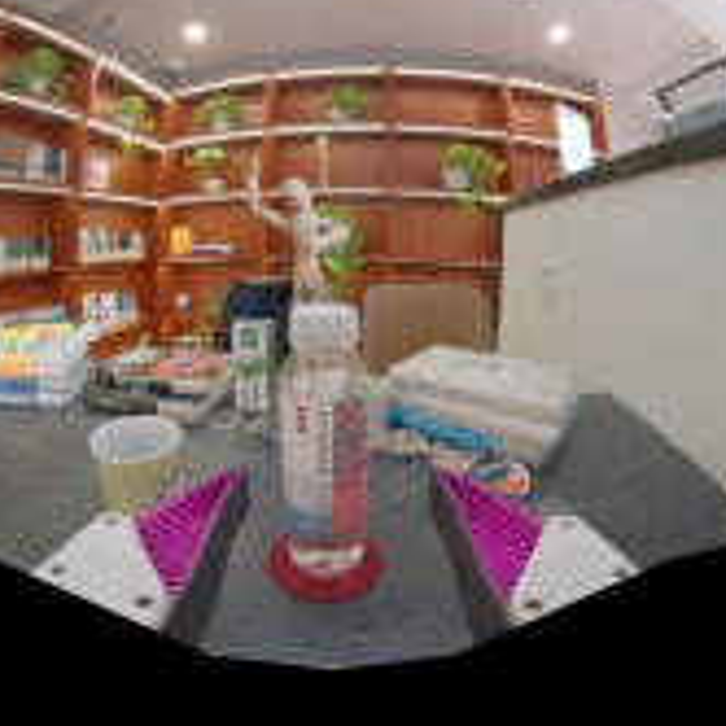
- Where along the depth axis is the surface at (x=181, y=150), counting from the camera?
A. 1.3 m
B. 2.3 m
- B
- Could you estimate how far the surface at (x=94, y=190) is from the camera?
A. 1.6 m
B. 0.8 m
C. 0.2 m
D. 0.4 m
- A
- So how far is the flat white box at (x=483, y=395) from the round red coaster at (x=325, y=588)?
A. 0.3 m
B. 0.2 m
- A
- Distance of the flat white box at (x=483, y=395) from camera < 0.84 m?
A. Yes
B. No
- A
